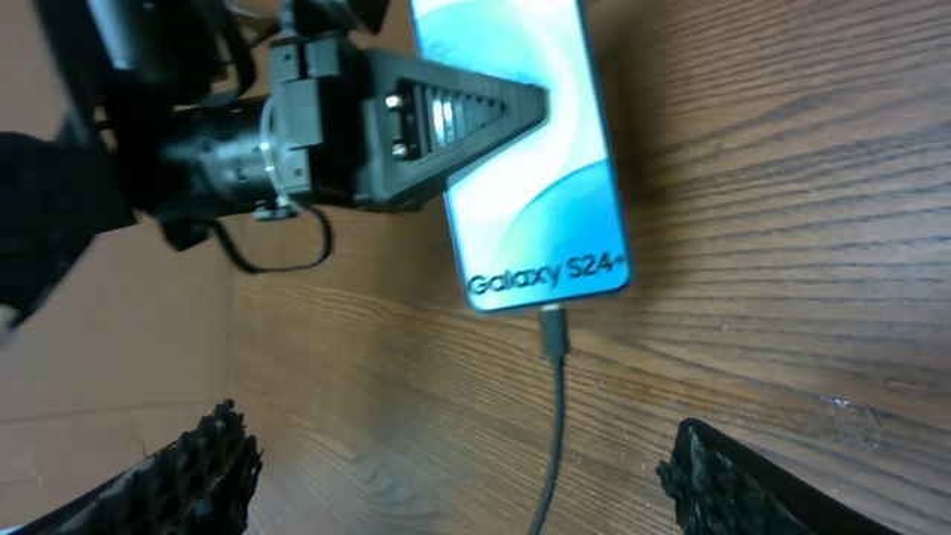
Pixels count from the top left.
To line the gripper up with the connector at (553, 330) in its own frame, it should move 3.6 cm to the right and 4.5 cm down.
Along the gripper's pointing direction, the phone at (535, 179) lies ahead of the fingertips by 13.1 cm.
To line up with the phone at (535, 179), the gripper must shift right.
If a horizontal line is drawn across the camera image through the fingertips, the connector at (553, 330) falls above it.
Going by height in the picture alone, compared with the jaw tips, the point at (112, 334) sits higher.
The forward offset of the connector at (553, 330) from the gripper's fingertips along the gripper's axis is 11.2 cm.
